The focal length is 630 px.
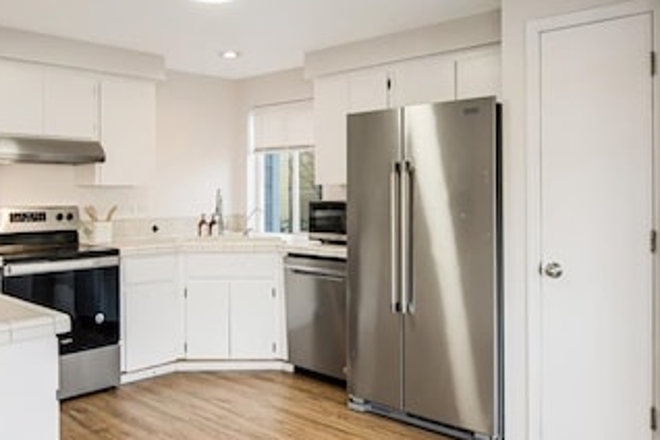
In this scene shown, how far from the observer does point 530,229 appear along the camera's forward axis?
3.22 meters

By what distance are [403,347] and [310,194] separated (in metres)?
2.02

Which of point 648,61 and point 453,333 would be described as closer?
point 648,61

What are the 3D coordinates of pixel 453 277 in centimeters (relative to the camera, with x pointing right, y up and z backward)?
(63, -29, -344)

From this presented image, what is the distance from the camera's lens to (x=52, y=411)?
176 centimetres

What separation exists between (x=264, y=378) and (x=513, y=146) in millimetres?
2338

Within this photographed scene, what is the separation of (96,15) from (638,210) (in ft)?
9.85

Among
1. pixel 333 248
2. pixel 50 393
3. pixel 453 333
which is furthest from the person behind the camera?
pixel 333 248

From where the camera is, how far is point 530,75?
3.18 meters

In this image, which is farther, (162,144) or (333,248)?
(162,144)

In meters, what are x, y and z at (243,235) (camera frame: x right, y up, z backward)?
(-0.76, -0.13, -5.44)

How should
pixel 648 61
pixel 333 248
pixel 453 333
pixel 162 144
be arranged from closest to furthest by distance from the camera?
pixel 648 61 < pixel 453 333 < pixel 333 248 < pixel 162 144

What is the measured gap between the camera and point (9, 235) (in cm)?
402

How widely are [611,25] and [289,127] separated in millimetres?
2854

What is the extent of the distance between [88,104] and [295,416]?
252 cm

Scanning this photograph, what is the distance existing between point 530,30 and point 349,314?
6.18ft

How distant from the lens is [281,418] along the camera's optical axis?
367cm

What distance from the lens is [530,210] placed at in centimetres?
322

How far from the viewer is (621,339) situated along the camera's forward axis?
298cm

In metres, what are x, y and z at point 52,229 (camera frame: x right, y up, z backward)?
(-1.96, -0.07, -4.28)

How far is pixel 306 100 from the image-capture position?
5206 millimetres

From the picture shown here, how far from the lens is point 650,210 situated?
288cm

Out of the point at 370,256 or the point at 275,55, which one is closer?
the point at 370,256
